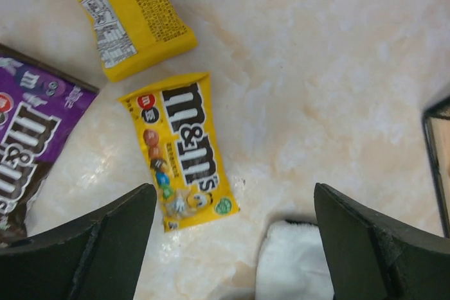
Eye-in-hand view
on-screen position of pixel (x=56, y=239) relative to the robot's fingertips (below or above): Below
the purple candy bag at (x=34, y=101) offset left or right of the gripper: Left 125 mm
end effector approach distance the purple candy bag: 54 mm
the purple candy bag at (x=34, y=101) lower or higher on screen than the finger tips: Higher
